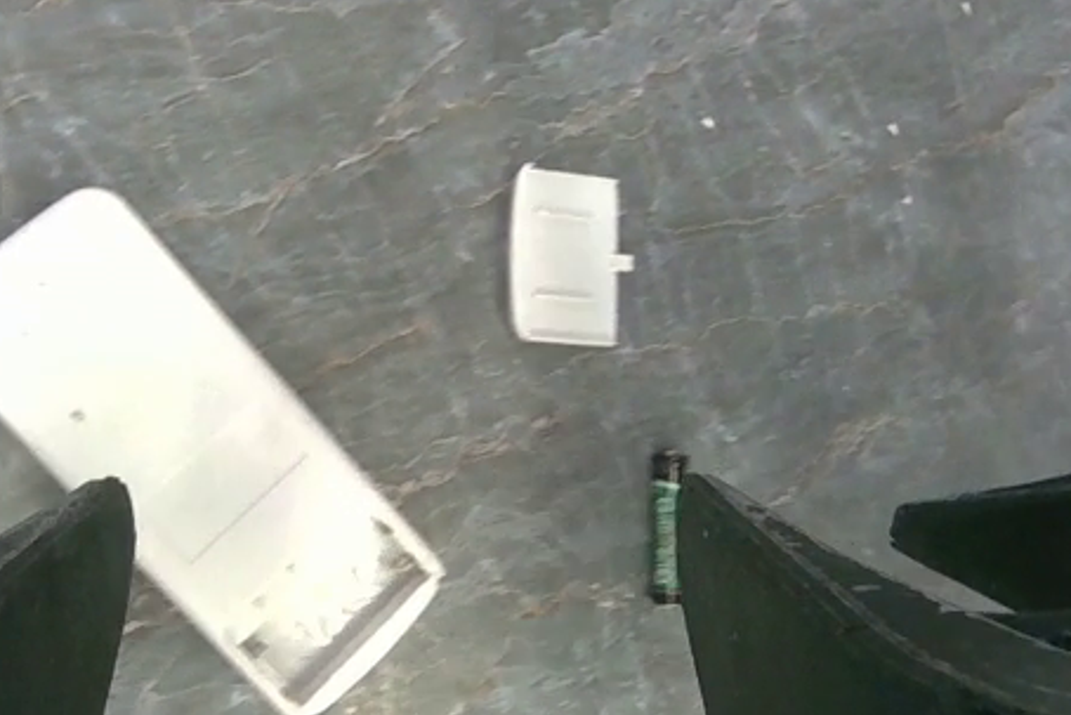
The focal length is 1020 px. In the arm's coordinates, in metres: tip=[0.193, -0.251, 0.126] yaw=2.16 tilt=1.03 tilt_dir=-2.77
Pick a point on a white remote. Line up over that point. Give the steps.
White remote: pixel (178, 447)
Spot straight below the gripper: (267, 500)
Offset right in the picture ≈ -0.021 m
Offset up in the picture ≈ 0.013 m
Picture right, in the arm's axes = (cos(yaw), sin(yaw)) = (cos(2.16), sin(2.16)) = (-0.556, 0.831)
Picture up, in the arm's axes = (-sin(yaw), cos(yaw)) = (-0.831, -0.556)
Move = offset right × picture right + offset up × picture up = -0.021 × (-0.556, 0.831) + 0.013 × (-0.831, -0.556) = (0.001, -0.025) m
New position = tip + move = (0.193, -0.251) + (0.001, -0.025) = (0.194, -0.276) m
Distance to move = √(0.001² + (-0.025)²) = 0.025 m
Lined up to begin with (within 0.02 m)? 0.025 ≥ 0.02, so no
